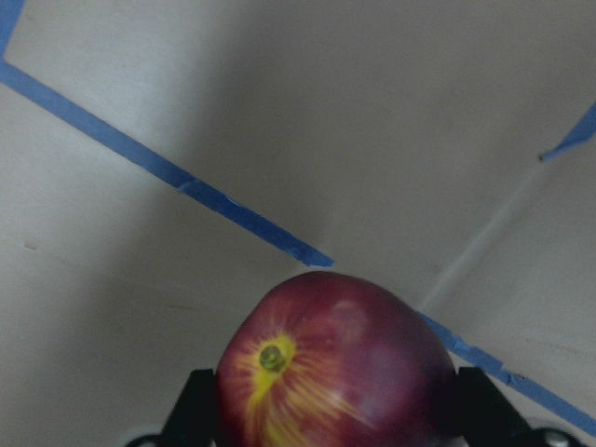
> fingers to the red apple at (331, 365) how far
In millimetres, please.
39 millimetres.
